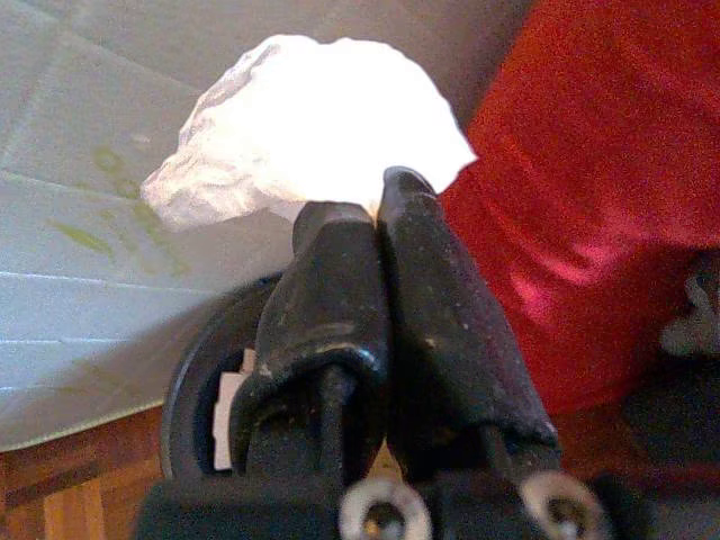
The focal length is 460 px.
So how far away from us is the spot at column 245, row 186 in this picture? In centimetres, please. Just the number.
8.7
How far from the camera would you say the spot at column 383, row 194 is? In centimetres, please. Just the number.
8.6
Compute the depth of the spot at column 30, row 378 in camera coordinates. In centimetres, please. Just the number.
46.0
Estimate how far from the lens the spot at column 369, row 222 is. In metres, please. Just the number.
0.074
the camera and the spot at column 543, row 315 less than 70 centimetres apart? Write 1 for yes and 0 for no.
1
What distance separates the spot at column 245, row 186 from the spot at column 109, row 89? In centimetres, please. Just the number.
18.8
